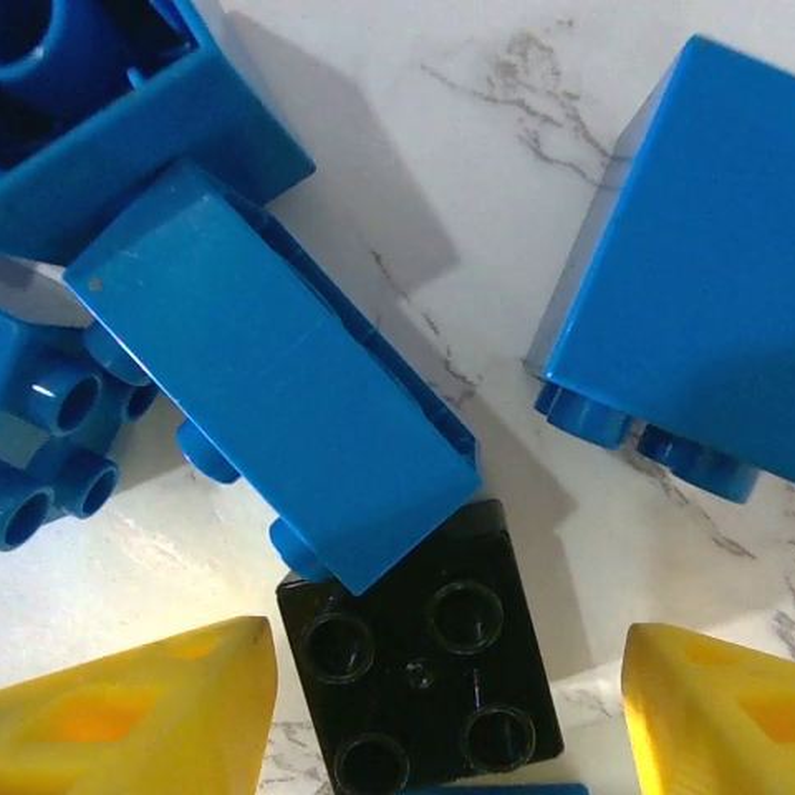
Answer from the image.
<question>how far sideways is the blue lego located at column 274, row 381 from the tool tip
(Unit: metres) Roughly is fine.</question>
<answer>left 0.02 m</answer>
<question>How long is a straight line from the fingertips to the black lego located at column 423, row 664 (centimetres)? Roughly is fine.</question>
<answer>1 cm</answer>
